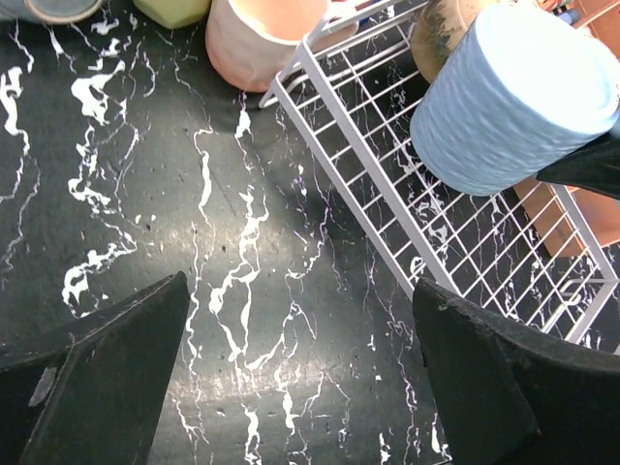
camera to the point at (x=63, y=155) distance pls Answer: 28.8 cm
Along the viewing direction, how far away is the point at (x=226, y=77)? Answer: 33.7 cm
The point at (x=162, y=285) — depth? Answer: 12.6 cm
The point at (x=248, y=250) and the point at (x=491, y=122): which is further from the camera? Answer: the point at (x=248, y=250)
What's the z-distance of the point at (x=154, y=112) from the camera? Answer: 32.0 cm
